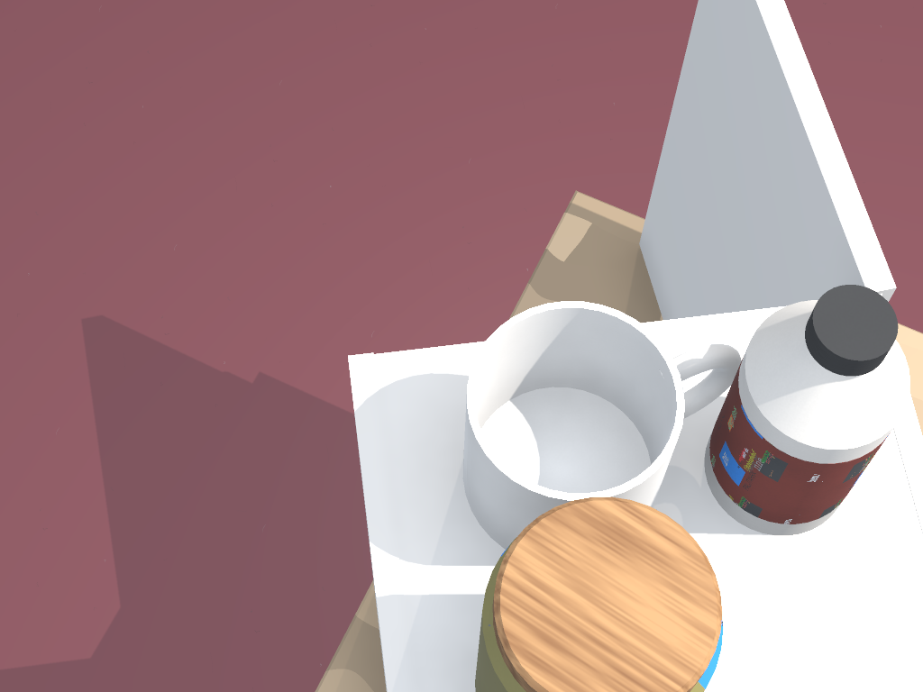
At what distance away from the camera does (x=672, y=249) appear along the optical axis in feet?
3.415

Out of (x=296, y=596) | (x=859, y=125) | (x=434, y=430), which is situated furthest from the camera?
(x=859, y=125)

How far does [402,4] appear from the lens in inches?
81.19

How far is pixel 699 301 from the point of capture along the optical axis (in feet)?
3.287

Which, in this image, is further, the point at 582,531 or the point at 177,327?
the point at 177,327

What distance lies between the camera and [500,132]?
1978mm

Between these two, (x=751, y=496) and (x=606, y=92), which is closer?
(x=751, y=496)

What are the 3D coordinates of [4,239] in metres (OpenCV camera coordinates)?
(-0.556, -0.130, 1.899)

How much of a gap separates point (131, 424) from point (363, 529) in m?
0.298

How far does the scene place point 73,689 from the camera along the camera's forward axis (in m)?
1.663

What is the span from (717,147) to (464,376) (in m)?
0.284

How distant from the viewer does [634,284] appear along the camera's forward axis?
3.675 feet

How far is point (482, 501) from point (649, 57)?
1483 mm

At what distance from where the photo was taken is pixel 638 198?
6.360 ft

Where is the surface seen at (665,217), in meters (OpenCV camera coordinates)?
(0.136, -0.086, 1.043)

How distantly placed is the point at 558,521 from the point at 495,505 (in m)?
0.094

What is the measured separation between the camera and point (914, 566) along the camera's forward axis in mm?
657
